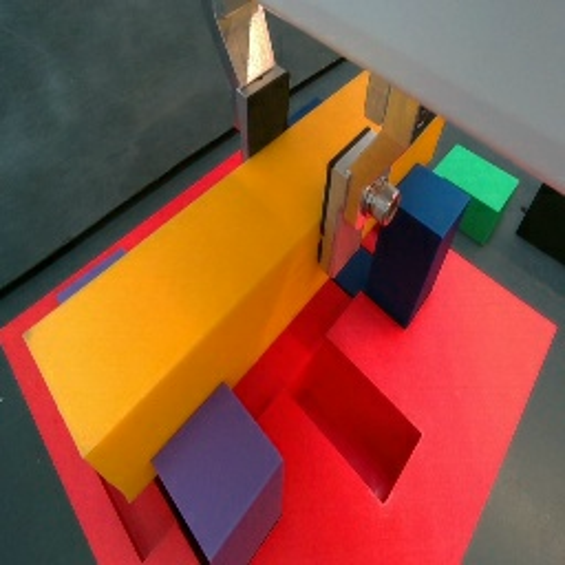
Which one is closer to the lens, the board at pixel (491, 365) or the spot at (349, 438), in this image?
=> board at pixel (491, 365)
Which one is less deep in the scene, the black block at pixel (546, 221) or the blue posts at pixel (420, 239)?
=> blue posts
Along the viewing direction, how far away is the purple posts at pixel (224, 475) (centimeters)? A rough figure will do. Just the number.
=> 10
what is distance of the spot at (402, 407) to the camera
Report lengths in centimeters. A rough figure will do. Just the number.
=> 18
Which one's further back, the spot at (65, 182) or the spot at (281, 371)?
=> spot at (65, 182)
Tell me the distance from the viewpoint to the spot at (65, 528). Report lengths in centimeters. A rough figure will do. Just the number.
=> 20
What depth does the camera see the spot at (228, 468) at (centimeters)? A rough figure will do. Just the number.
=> 11
